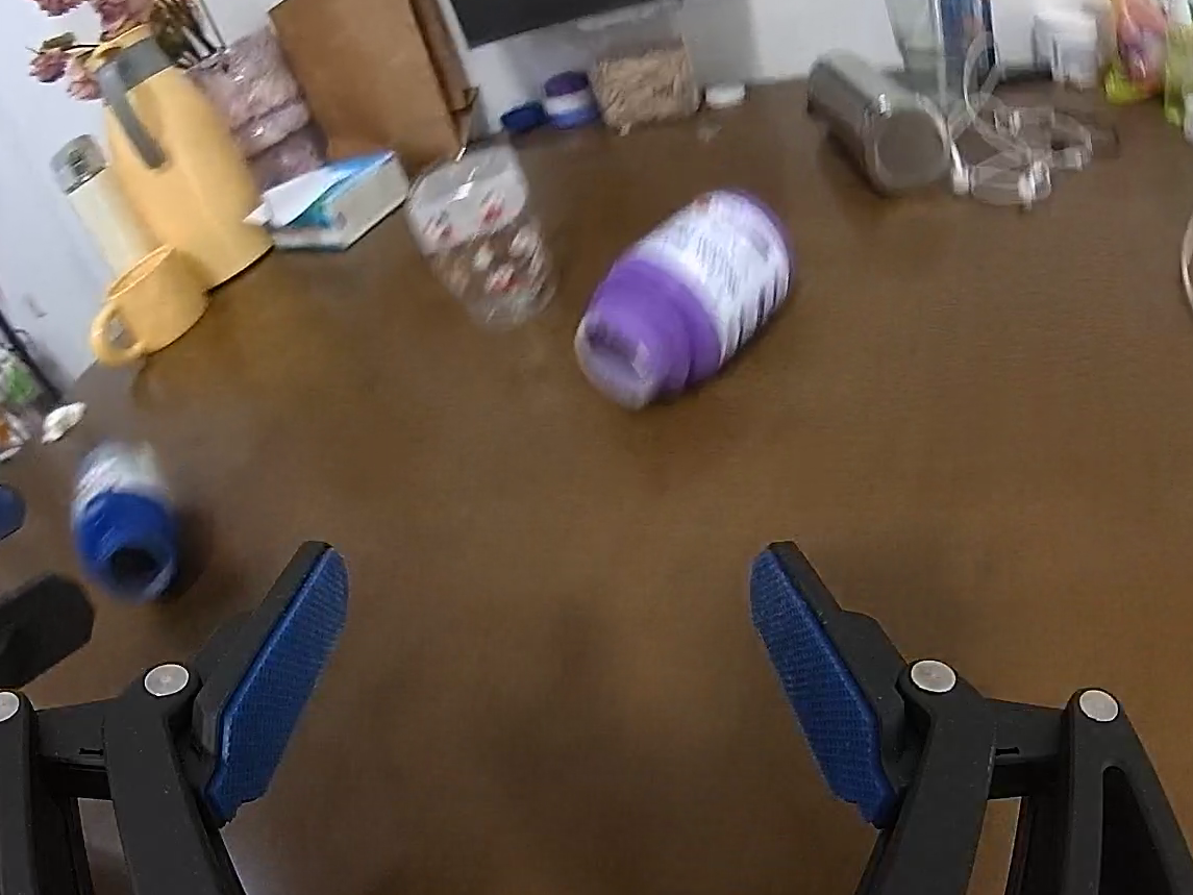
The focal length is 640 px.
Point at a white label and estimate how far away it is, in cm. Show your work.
Pixel: (723, 248)
Edges: (681, 213), (768, 315)
Apparent span = sqrt((768 - 681)^2 + (315 - 213)^2) = 134 px
Actual span: about 6.0 cm
Distance from the camera = focal length * actual span / apparent span = 640 * 6.0 / 134 = 28.7 cm
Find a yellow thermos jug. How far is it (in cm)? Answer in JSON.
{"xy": [179, 168], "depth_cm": 56.8}
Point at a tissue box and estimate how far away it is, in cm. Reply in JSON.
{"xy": [324, 210], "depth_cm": 55.7}
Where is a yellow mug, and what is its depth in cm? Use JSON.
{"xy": [155, 300], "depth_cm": 54.9}
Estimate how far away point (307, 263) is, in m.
0.59
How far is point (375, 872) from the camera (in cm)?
15.8
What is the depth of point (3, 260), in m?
1.32
